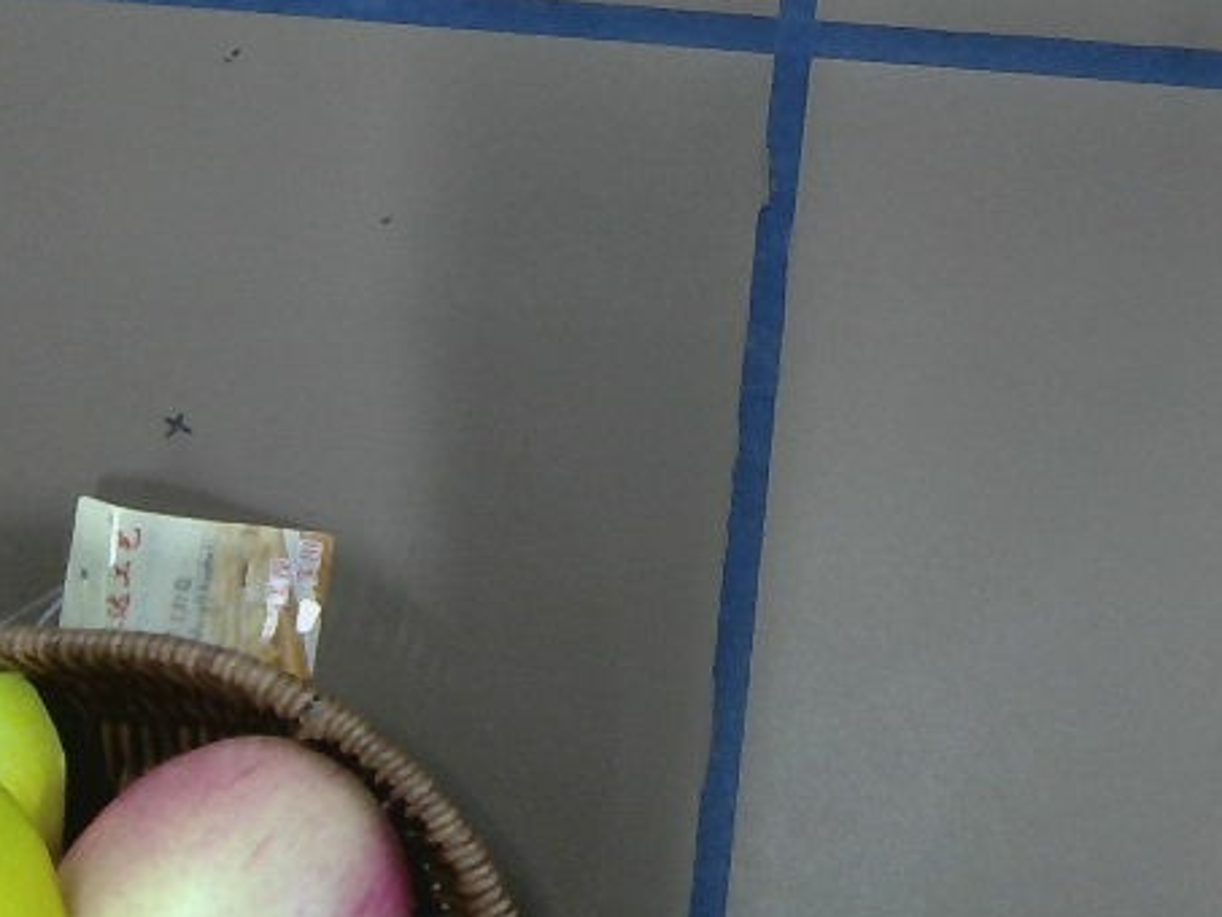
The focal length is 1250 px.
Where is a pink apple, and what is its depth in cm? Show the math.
Location: (246, 829)
Edges: (87, 830), (392, 830)
Size in pixels = 392 - 87 = 305 px
Physical size ≈ 6.9 cm
Depth = focal length · physical size / size in pixels = 1250 · 6.9 / 305 = 28.3 cm
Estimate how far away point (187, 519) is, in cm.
34.5
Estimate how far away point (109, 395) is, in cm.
35.9
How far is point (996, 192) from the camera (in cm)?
33.3
